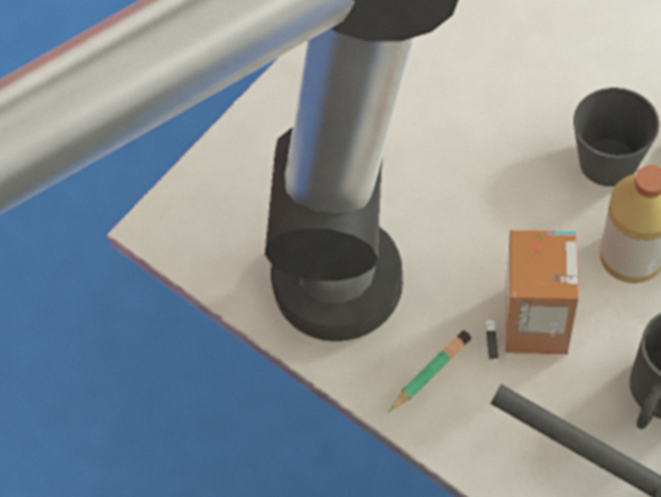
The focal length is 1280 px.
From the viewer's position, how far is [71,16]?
8.705 ft

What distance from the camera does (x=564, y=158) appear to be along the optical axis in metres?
1.44

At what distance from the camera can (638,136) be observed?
1.41 meters

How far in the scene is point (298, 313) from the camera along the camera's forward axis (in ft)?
4.38

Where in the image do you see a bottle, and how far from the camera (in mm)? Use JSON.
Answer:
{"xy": [639, 225], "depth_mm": 1261}

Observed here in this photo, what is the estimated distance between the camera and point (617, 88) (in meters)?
1.38

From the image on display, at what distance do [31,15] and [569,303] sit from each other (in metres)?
1.76

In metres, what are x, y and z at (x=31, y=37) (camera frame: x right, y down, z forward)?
(-0.620, -0.437, 2.636)

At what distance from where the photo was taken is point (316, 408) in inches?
86.38

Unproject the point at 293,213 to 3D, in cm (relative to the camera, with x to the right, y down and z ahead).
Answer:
(-3.5, -3.2, 117.8)

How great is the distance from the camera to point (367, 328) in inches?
52.75

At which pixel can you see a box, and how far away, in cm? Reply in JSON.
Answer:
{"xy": [541, 291], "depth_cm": 121.9}

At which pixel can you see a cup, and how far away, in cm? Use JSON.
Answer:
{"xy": [613, 133], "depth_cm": 143.4}

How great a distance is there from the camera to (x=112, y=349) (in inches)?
89.73
